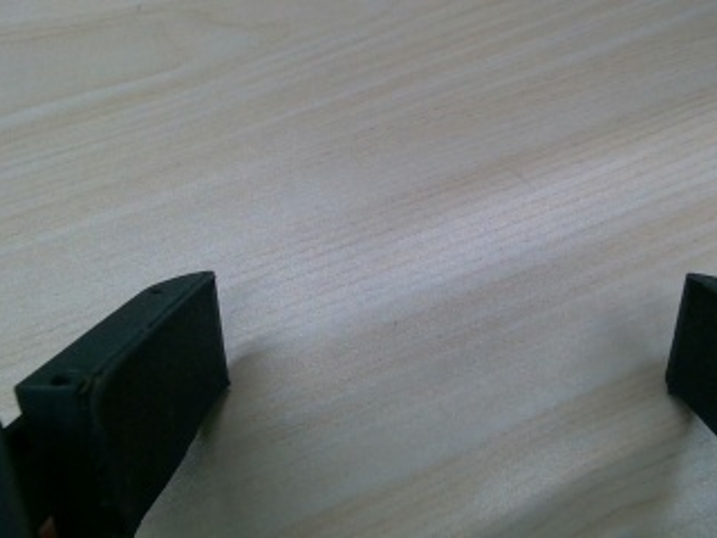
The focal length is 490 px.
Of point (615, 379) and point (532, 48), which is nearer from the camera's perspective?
point (615, 379)

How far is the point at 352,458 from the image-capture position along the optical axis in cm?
9.4

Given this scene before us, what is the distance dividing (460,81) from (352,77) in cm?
3.0

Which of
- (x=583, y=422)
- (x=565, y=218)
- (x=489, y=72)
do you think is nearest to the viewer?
(x=583, y=422)

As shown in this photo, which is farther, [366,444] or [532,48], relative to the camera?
[532,48]

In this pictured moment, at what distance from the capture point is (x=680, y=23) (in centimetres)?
13.9

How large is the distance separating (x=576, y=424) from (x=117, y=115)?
0.139 meters

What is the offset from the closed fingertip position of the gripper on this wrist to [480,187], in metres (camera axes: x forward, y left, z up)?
(0.007, -0.011, 0.028)

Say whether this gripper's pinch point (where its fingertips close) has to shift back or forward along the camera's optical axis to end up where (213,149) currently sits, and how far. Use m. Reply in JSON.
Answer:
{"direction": "forward", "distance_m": 0.018}

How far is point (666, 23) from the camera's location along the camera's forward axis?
0.456 ft

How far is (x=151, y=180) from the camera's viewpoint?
12.7 cm

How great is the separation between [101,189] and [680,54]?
16.3cm

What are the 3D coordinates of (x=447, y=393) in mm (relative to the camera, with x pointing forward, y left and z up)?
(98, -18, -25)

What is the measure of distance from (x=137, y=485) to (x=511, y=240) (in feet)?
0.284

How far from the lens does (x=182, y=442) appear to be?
0.078 meters

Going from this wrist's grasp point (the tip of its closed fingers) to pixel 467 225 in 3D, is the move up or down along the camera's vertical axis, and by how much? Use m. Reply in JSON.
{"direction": "up", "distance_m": 0.018}

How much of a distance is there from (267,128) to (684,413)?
0.388 feet

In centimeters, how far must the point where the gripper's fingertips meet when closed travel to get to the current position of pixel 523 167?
4.1

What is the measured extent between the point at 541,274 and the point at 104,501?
90 mm

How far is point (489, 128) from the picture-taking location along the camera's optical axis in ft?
0.415

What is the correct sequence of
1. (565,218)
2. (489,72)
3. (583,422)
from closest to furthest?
(583,422)
(565,218)
(489,72)

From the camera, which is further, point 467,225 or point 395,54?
point 395,54

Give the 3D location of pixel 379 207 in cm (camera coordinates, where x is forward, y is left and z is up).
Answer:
(11.8, -0.5, 1.5)

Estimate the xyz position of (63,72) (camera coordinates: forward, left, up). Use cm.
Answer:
(14.7, 8.4, 5.7)

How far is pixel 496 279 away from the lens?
108 millimetres

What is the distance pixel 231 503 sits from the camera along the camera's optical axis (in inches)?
3.66

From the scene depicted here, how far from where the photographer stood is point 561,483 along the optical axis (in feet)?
0.291
